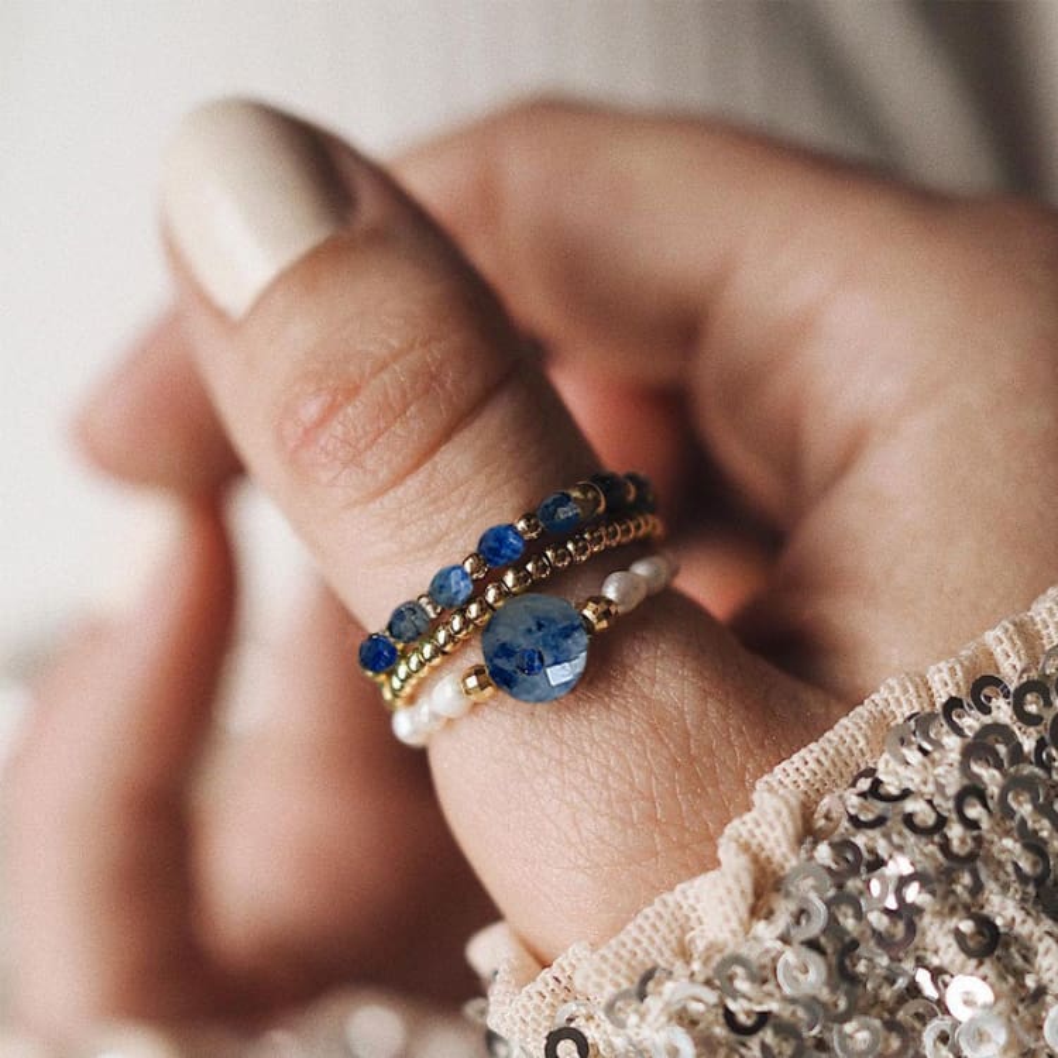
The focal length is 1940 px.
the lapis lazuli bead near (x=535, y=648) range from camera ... 12.2 centimetres
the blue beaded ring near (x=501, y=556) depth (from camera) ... 12.5 centimetres
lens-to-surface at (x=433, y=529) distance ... 12.9 centimetres
